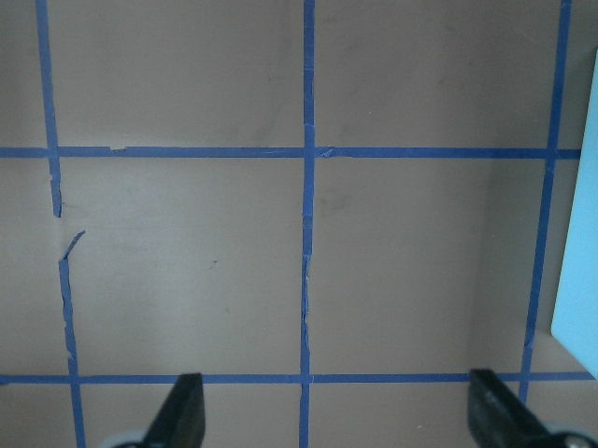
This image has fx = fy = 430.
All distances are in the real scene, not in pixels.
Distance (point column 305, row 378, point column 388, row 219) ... 192 mm.
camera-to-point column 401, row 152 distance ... 421 mm.
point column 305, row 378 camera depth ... 465 mm.
